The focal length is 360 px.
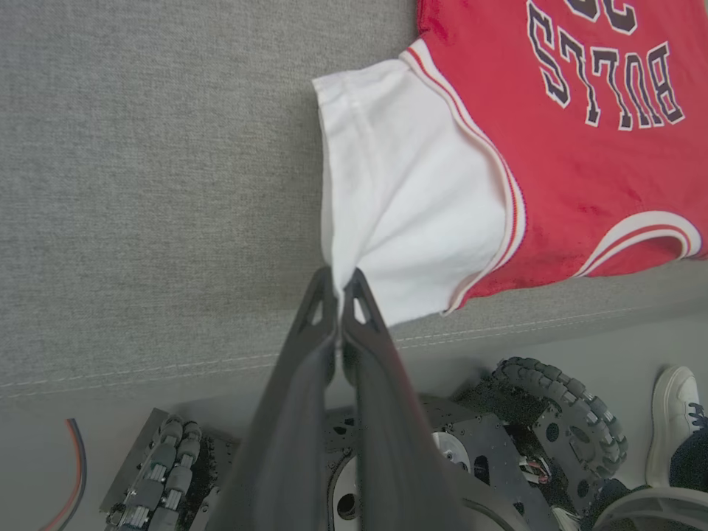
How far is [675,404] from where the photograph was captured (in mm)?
696

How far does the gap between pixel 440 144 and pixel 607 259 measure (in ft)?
0.51

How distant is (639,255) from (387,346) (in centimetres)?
26.0

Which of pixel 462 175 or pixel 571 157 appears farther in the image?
pixel 571 157

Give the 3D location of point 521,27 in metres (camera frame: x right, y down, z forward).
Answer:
(0.099, -0.142, 0.214)

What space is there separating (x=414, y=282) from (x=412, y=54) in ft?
0.37

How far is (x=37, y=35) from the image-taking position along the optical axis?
0.422 ft

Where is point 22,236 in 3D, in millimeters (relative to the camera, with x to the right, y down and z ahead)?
(-135, -12, 133)

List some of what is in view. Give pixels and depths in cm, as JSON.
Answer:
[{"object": "white sleeve", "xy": [401, 185], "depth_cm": 14.6}]

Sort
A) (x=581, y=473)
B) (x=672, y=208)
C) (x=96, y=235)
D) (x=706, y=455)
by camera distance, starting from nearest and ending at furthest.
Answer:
(x=96, y=235) → (x=672, y=208) → (x=581, y=473) → (x=706, y=455)

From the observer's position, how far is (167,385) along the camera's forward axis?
166 mm

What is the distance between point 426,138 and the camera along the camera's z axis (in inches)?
6.29

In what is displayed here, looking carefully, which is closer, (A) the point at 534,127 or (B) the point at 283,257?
(B) the point at 283,257

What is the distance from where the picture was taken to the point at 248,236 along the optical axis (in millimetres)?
171

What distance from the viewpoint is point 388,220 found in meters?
0.14

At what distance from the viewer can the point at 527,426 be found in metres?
0.44

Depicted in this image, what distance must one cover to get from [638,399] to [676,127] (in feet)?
2.03

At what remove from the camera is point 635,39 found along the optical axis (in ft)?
0.87
